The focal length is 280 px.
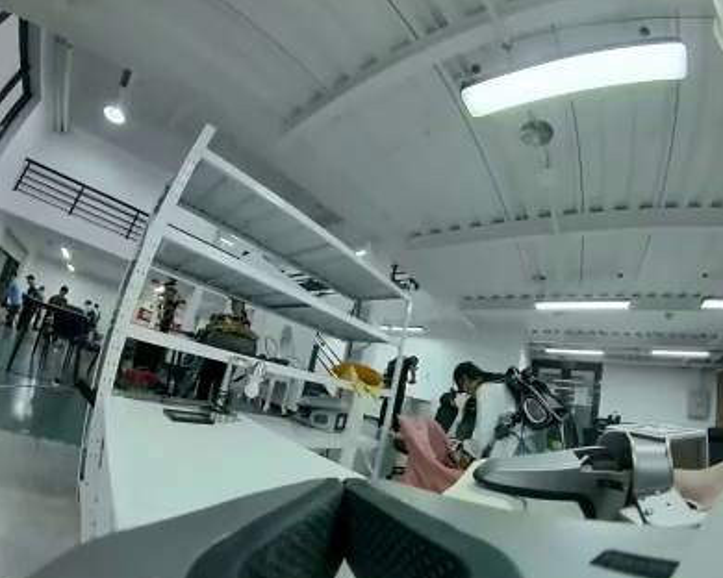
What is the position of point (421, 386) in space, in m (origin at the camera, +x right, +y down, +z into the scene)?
(1.191, 1.862, 5.138)

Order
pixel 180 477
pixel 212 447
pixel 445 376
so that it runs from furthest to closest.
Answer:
pixel 445 376, pixel 212 447, pixel 180 477

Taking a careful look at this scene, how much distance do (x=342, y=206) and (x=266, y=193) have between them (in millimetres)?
1459

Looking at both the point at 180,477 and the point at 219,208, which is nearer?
the point at 180,477

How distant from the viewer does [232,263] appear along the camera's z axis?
1.165 metres

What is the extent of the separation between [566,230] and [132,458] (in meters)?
3.184

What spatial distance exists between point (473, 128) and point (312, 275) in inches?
65.20

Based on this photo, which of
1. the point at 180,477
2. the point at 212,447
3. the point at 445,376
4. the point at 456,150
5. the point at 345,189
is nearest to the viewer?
the point at 180,477

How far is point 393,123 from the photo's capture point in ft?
6.492

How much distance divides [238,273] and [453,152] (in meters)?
1.851

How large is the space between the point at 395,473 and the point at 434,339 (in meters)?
2.981

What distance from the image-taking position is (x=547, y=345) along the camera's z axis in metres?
4.957

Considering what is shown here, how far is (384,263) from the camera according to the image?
303.2 cm

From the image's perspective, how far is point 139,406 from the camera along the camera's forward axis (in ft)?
2.302

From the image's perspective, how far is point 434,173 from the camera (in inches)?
93.54

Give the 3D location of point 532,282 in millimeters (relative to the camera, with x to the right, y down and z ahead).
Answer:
(2425, -149, 3697)

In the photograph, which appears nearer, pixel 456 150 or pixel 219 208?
pixel 219 208

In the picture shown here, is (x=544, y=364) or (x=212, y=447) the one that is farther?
(x=544, y=364)

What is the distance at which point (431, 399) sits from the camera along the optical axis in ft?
16.301

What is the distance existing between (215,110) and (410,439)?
2676mm

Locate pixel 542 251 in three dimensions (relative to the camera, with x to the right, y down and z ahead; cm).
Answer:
(207.7, -48.8, 299.0)

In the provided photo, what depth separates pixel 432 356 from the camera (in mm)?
5266

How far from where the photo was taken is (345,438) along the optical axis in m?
1.812
